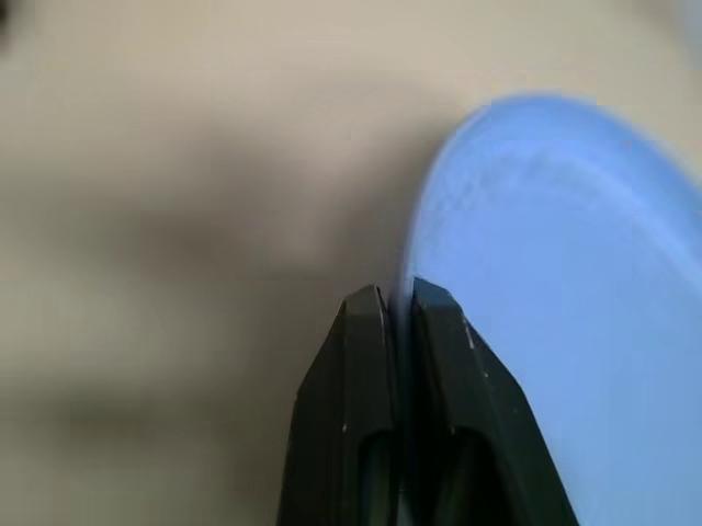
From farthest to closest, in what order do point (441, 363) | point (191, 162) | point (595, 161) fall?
1. point (595, 161)
2. point (191, 162)
3. point (441, 363)

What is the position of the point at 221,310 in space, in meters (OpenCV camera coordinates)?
(-0.030, 0.012, 0.106)

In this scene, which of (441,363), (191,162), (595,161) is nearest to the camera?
(441,363)

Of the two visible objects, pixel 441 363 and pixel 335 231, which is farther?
pixel 335 231

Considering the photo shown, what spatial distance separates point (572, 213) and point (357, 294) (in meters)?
0.120

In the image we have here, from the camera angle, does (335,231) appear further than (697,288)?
No

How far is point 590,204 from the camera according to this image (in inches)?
6.73

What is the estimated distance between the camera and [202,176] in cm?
12.1

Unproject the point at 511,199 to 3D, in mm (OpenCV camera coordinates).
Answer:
(56, -21, 147)

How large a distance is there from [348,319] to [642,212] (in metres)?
0.170

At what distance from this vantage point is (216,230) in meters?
0.115

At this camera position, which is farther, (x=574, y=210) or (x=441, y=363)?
(x=574, y=210)

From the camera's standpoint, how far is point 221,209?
119mm

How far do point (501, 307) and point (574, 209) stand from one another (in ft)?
0.207

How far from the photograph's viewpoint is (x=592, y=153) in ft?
0.557

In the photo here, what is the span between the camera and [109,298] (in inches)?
3.81

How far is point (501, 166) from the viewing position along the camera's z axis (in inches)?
5.73

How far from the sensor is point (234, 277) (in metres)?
0.111

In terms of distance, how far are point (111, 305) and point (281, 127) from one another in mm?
75

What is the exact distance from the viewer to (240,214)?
4.75 inches

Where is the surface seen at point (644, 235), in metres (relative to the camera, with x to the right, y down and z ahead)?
(0.128, -0.012, 0.183)

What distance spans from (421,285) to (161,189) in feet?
0.243

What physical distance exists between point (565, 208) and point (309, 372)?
0.135 m
